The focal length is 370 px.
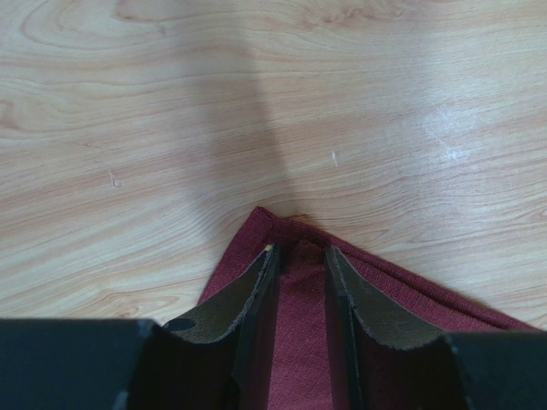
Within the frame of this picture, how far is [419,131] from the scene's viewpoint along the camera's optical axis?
0.130 m

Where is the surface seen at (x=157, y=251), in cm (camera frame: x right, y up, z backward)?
(-4.7, -1.9, -15.6)

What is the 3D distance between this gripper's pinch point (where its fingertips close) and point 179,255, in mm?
51

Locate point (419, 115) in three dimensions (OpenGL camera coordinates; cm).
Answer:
(5.2, 3.2, -12.8)

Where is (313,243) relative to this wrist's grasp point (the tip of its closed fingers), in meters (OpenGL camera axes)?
(0.005, 0.005, -0.001)

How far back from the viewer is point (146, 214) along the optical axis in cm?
14.9

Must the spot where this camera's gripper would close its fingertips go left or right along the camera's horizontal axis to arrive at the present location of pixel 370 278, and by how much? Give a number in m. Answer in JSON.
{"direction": "right", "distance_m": 0.030}

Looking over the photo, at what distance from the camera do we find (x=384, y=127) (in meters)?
0.131

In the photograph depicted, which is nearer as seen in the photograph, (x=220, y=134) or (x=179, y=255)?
(x=220, y=134)

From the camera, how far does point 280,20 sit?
0.390 feet

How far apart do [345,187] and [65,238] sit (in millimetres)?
114

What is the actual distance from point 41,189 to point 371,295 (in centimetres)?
12.9

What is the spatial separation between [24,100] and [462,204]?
16.5cm

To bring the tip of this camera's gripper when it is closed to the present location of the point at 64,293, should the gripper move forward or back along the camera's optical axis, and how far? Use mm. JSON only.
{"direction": "forward", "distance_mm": 18}

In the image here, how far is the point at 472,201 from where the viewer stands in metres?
0.140

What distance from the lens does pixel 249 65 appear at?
125 millimetres

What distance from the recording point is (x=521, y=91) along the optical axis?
0.123 meters

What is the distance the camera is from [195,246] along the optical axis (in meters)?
0.154

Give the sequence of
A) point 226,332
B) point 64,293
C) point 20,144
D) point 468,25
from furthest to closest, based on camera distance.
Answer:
point 64,293 → point 20,144 → point 468,25 → point 226,332

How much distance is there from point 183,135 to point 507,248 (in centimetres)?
13.9

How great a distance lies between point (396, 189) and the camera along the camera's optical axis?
0.459 feet

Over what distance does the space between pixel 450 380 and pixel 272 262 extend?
95 millimetres

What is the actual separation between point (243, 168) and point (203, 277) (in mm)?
52

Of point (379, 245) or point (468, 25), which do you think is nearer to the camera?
point (468, 25)

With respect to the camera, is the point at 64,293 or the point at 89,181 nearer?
the point at 89,181

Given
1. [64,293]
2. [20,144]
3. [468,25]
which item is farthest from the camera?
[64,293]

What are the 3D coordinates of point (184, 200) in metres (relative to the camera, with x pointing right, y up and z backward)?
(-0.034, 0.002, -0.146)
